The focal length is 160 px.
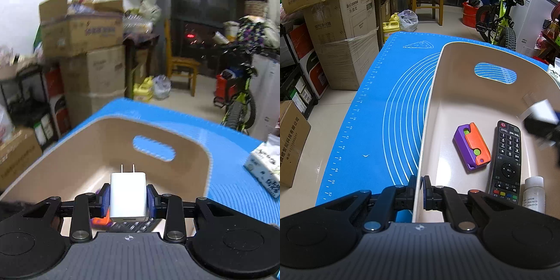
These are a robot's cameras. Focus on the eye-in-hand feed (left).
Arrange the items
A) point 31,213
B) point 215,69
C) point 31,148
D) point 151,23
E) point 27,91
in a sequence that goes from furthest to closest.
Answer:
1. point 215,69
2. point 151,23
3. point 27,91
4. point 31,148
5. point 31,213

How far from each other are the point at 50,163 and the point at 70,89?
2.834 feet

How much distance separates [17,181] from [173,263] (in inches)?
7.94

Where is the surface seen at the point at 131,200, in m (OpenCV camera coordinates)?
(-0.006, 0.047, 0.120)

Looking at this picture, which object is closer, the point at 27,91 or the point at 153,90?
the point at 27,91

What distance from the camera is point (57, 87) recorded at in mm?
940

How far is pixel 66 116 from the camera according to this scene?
1110 mm

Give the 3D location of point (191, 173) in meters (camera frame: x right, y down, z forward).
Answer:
(0.085, 0.054, 0.250)

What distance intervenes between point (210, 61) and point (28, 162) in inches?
123.60

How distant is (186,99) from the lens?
1.80 meters

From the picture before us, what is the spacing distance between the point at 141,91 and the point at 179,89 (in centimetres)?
89.5

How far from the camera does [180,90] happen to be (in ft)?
6.73

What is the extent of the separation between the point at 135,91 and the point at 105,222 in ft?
4.35

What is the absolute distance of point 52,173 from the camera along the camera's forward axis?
0.21 meters

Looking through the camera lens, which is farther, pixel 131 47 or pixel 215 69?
pixel 215 69

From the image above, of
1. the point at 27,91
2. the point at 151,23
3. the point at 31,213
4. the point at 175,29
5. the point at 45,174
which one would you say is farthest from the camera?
the point at 175,29

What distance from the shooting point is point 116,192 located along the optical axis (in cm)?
12.4

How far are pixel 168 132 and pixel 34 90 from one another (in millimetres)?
1073

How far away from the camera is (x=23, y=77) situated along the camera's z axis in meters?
0.68

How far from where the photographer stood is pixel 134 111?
0.54 m

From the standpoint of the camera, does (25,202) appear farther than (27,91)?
No

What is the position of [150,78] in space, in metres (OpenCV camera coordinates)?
(0.116, -0.664, 1.655)

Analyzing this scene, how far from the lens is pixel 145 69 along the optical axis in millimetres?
1616
